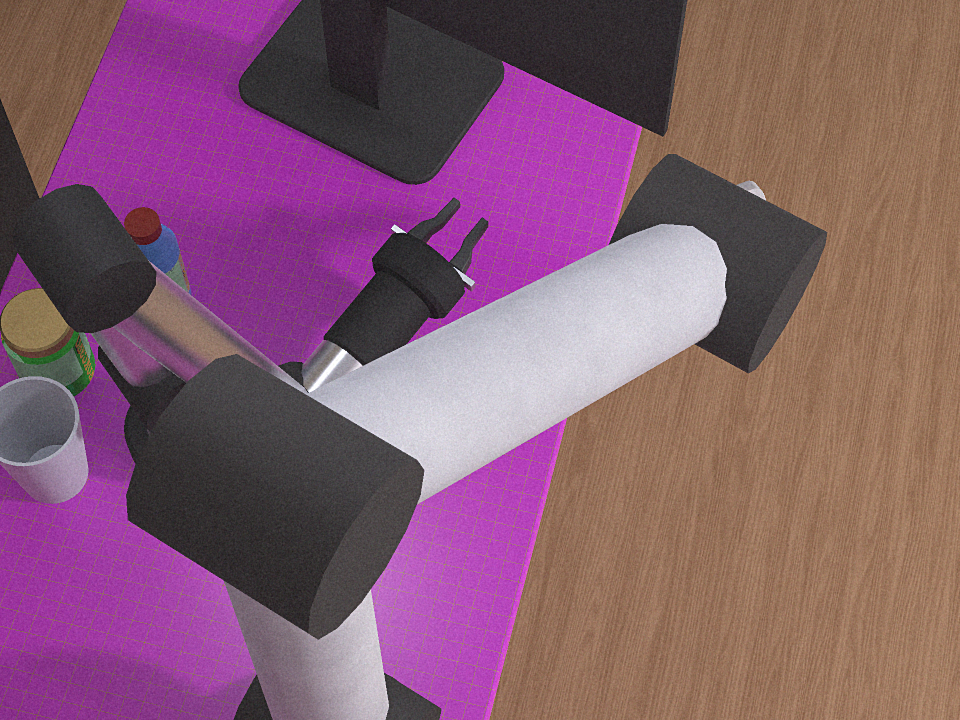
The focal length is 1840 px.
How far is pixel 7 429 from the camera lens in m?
1.54

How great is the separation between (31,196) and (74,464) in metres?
1.06

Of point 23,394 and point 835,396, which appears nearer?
point 23,394

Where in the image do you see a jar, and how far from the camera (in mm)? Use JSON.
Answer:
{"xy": [45, 342], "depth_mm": 1540}

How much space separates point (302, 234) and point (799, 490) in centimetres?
105.5

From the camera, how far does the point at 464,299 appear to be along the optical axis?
166.9 cm

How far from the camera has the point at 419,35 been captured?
1.80m

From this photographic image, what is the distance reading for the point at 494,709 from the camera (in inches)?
93.45

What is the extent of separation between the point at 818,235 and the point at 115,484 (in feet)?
2.21

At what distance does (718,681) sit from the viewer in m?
2.39

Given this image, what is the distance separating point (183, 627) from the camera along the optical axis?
1.52 metres

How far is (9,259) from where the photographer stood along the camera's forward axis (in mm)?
2482

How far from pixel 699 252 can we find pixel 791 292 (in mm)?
83

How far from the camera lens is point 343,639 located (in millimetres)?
1109

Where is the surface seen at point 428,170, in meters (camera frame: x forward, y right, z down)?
(1.723, -0.048, -0.178)

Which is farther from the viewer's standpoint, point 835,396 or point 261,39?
point 835,396

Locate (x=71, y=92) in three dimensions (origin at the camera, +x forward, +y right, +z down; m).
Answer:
(2.830, -0.629, -0.412)

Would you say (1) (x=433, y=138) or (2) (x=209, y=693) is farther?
(1) (x=433, y=138)
